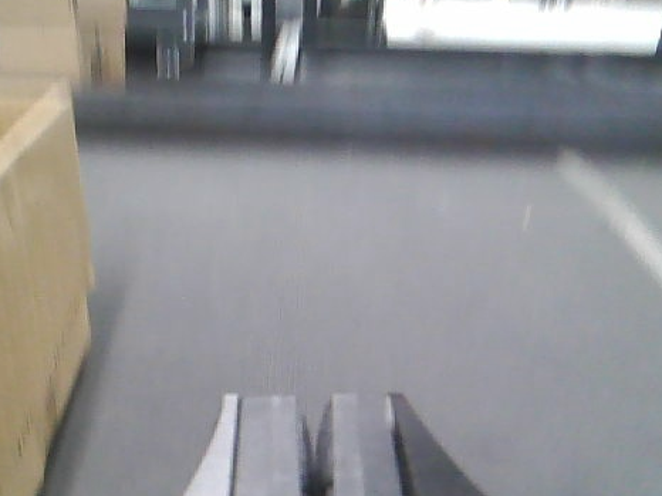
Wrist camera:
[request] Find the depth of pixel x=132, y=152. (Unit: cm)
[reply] Around 95.9 cm.
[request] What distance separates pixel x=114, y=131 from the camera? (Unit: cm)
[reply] Around 96.8 cm.
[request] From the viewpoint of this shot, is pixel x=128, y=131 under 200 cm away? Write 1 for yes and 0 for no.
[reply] 1
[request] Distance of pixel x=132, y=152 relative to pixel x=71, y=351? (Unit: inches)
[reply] Around 20.5 in.
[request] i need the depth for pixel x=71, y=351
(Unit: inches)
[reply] Around 19.3 in.
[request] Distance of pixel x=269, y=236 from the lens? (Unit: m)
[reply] Around 0.754 m.
